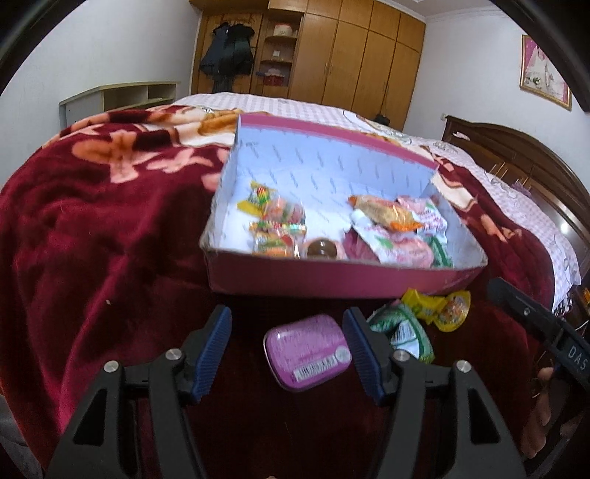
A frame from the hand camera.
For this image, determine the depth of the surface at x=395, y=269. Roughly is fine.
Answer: Looks like 15 centimeters.
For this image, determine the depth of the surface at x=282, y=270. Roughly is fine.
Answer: Looks like 14 centimeters.
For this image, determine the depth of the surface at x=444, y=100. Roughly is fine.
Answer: Looks like 157 centimeters.
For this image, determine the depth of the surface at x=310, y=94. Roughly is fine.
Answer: Looks like 225 centimeters.
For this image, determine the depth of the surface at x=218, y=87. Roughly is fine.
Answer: Looks like 248 centimeters.
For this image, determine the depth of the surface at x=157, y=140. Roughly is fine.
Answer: Looks like 32 centimeters.
